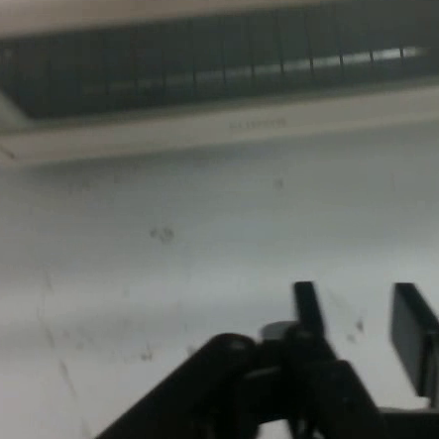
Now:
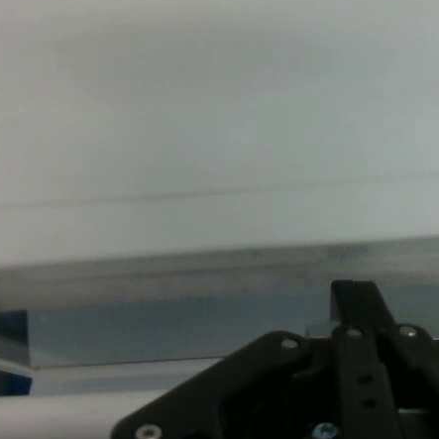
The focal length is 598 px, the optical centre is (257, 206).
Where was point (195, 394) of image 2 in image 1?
on the gripper
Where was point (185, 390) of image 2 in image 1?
on the gripper
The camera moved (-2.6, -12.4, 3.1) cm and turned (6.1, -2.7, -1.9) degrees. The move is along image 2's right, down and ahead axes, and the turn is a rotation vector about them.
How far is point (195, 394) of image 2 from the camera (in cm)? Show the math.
Same point in image 1: it moves with the camera, so can't triangulate
Depth by eye ≈ 11.3 cm
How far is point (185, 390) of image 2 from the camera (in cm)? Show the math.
Same point in image 1: it moves with the camera, so can't triangulate
Depth by eye ≈ 11.4 cm
